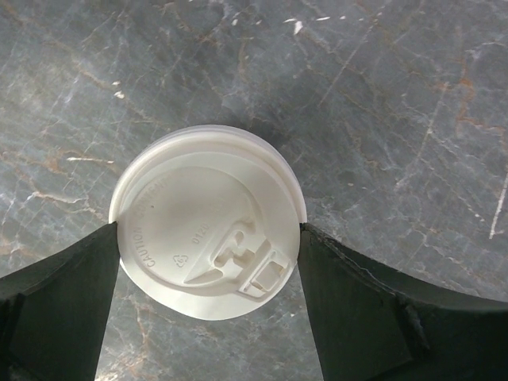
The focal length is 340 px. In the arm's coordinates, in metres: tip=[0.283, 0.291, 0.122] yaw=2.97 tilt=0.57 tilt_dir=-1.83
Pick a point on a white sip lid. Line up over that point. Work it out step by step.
White sip lid: pixel (209, 206)
Going straight down, the gripper lands at: (207, 230)
Gap right in the image ~ 0.001 m
Gap up in the image ~ 0.012 m
Image right, in the arm's axes = (cos(yaw), sin(yaw)) = (cos(2.97), sin(2.97)) = (-0.985, 0.171)
Image up, in the arm's axes = (-sin(yaw), cos(yaw)) = (-0.171, -0.985)
Move = gap right * image right + gap up * image up = 0.001 * (-0.985, 0.171) + 0.012 * (-0.171, -0.985) = (-0.003, -0.012) m
Target = tip + move = (0.283, 0.291) + (-0.003, -0.012) = (0.280, 0.279) m
Distance to move = sqrt((-0.003)**2 + (-0.012)**2) = 0.012 m
Lined up before moving (within 0.02 m)? 0.012 < 0.02, so yes
